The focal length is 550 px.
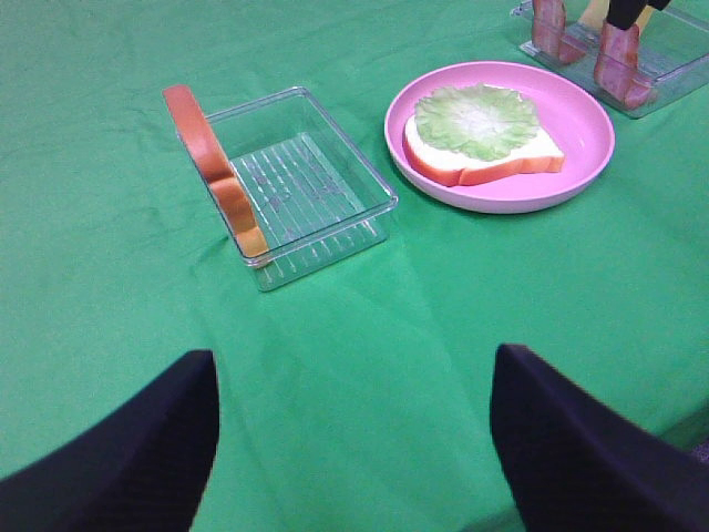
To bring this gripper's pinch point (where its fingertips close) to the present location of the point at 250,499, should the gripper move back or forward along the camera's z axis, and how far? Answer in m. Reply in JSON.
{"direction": "forward", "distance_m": 0.219}

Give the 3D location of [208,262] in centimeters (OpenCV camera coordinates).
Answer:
(-12.2, 1.8, 46.6)

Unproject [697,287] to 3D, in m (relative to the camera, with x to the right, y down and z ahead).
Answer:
(0.266, 0.035, 0.426)

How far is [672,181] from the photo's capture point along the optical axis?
50.2 cm

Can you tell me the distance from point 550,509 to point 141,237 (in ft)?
1.499

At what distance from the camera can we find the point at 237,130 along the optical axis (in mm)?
544

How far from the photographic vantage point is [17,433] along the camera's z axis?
37.5cm

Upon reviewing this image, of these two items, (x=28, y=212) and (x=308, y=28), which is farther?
(x=308, y=28)

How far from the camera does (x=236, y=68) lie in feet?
2.192

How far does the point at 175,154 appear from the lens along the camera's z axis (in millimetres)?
563

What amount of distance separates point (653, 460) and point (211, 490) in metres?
0.324

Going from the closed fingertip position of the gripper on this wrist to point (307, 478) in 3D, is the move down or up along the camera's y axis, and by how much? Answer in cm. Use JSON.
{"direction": "down", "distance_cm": 11.7}

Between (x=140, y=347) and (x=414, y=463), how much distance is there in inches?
8.62

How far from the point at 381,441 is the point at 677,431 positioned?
0.650ft

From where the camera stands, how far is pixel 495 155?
49.7 cm

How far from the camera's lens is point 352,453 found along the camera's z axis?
1.163 ft

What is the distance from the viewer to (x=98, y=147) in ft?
1.893

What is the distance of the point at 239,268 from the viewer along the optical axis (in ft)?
1.508

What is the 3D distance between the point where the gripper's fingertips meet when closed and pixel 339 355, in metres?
0.285

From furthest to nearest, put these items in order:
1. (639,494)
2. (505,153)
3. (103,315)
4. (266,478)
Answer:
(505,153)
(103,315)
(266,478)
(639,494)

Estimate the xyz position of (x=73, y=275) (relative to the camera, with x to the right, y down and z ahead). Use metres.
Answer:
(-0.235, 0.029, 0.465)

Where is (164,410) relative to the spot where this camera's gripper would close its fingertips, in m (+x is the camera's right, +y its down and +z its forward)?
(-0.031, -0.004, -0.031)

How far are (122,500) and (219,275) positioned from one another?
1.284 feet

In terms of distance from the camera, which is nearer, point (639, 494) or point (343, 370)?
point (639, 494)

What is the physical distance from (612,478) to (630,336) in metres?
0.372

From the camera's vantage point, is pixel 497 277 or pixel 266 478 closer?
pixel 266 478

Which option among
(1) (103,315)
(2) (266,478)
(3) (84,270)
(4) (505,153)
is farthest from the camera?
(4) (505,153)
